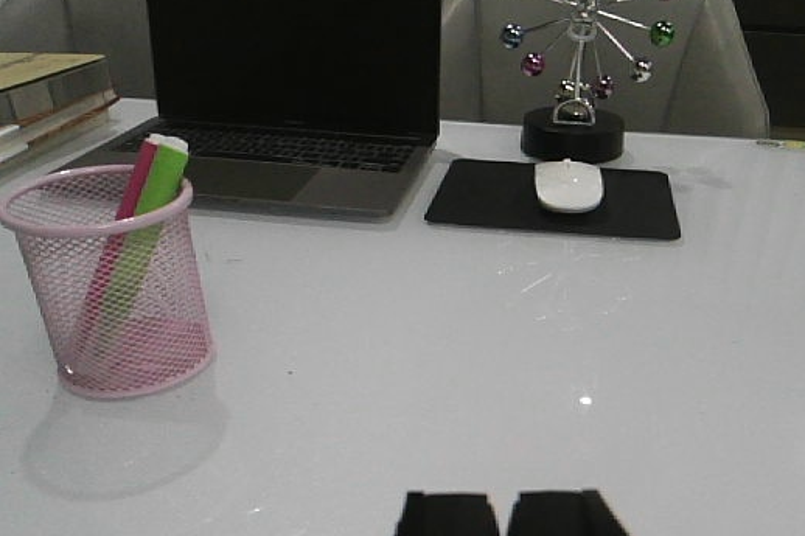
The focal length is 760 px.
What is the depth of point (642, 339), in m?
0.477
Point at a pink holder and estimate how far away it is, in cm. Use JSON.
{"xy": [112, 285], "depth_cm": 37.9}
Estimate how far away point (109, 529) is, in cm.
33.0
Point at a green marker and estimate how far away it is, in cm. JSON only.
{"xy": [160, 176], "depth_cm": 40.1}
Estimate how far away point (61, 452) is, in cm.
37.1
